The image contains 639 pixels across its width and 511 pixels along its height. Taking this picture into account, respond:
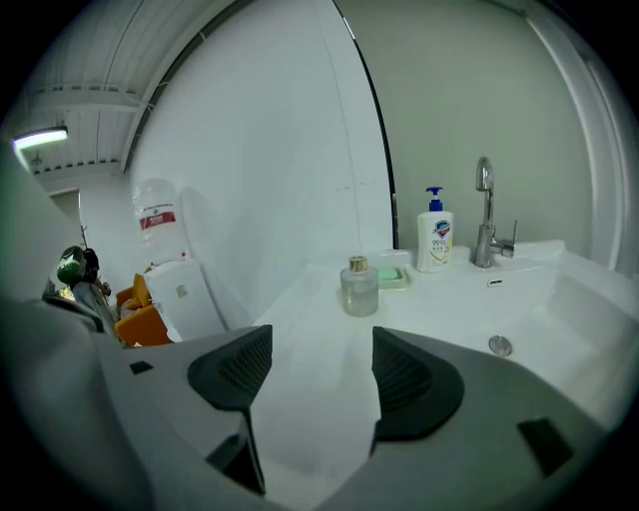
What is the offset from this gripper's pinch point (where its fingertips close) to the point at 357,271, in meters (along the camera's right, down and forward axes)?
(0.072, -0.024, 0.144)

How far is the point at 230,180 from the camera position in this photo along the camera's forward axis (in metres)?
0.55

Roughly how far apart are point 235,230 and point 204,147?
499mm

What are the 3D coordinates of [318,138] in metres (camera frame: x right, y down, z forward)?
(-0.006, -0.359, 0.396)

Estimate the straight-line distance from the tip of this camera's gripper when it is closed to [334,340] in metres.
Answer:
0.14

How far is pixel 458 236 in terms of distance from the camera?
0.43 metres

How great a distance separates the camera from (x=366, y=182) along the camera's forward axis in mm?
387

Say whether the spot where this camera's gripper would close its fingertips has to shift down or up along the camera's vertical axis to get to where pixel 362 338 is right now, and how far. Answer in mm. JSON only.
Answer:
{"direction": "down", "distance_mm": 77}

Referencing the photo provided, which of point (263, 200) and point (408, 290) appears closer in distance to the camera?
point (408, 290)

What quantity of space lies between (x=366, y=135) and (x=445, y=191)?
0.33 metres

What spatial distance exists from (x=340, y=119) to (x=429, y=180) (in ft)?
1.16

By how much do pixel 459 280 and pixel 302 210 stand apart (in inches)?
19.04

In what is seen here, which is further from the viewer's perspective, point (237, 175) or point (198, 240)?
point (198, 240)

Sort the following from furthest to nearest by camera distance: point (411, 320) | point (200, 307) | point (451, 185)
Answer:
point (200, 307) → point (451, 185) → point (411, 320)

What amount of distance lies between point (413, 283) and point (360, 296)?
159mm

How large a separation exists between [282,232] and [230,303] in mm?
605

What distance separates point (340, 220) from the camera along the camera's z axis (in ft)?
1.46

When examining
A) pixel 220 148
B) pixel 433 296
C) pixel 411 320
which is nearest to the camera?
pixel 411 320

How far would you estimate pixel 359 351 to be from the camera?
188 mm

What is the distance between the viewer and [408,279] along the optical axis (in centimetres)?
32.4

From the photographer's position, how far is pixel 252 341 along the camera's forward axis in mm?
67

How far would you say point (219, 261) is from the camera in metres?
0.72

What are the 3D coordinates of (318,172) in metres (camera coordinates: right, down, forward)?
(-0.006, -0.253, 0.427)

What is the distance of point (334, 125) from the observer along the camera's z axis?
367 millimetres

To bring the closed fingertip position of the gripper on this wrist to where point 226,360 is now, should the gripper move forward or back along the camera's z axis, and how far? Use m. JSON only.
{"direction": "back", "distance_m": 0.061}

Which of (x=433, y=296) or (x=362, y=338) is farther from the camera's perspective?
(x=433, y=296)

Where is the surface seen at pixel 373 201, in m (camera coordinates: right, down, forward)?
(0.151, -0.150, 0.395)
